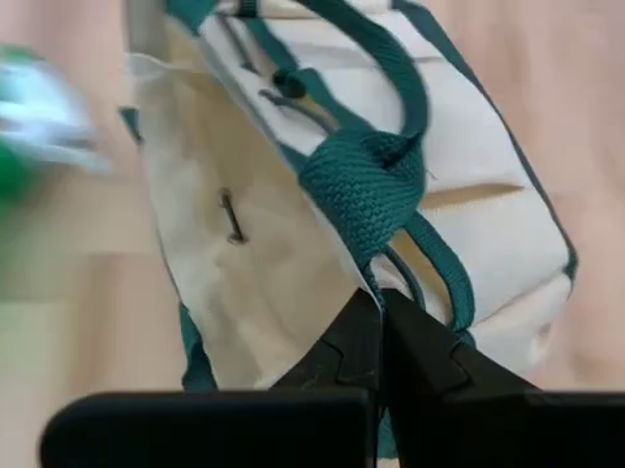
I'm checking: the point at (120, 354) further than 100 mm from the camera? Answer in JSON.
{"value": true}

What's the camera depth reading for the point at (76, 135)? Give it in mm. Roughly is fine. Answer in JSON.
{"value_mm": 246}

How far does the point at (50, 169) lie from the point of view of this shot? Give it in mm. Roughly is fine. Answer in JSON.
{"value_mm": 243}

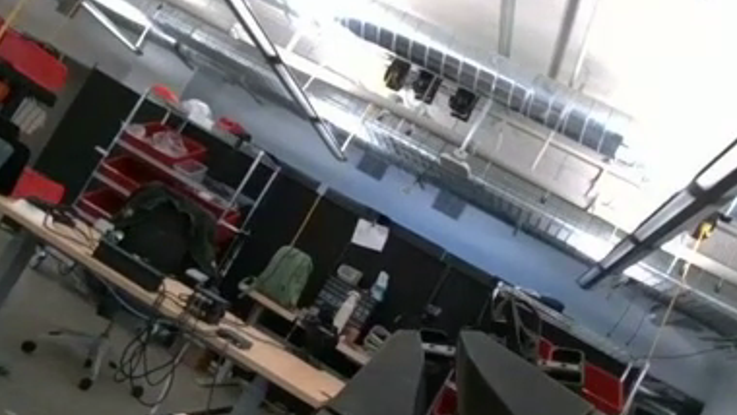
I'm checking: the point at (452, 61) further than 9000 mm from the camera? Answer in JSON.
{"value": false}

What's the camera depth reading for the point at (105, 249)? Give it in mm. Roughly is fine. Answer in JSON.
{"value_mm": 2303}

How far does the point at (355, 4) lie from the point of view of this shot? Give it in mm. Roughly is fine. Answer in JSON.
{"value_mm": 3691}

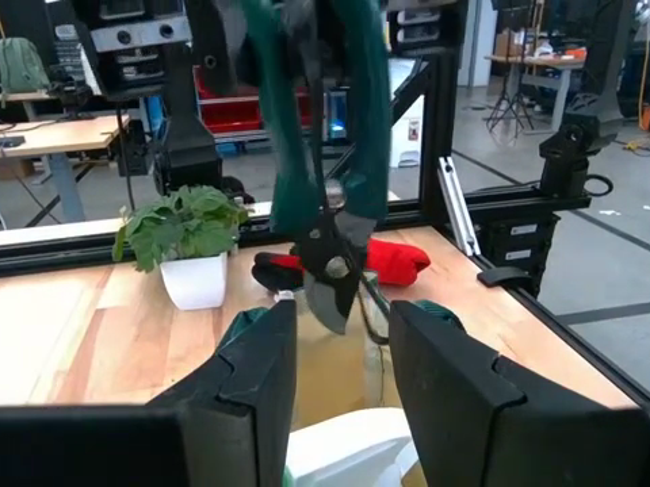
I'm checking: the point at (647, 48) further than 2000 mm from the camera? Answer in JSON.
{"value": true}

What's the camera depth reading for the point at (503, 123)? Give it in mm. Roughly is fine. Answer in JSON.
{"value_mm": 4663}

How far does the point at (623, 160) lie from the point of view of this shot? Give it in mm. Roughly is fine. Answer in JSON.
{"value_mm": 3956}

